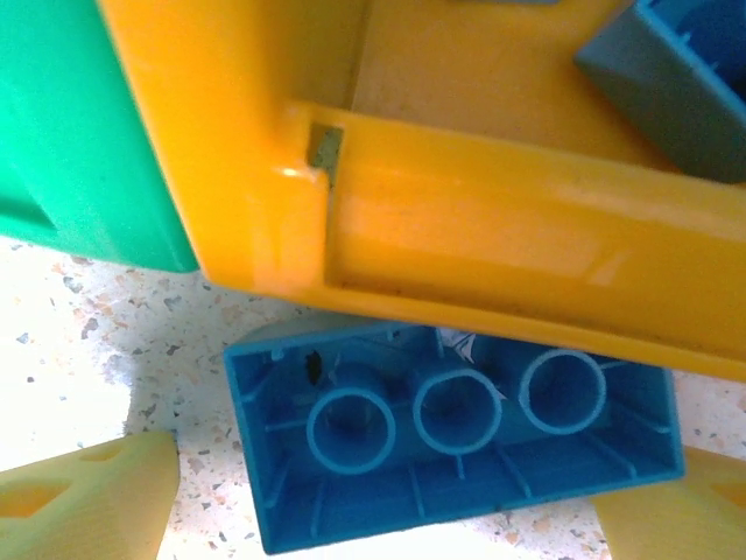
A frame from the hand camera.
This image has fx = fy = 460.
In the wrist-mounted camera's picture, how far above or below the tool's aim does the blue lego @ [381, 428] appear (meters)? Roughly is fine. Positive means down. -0.02
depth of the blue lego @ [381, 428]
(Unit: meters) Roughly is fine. 0.08
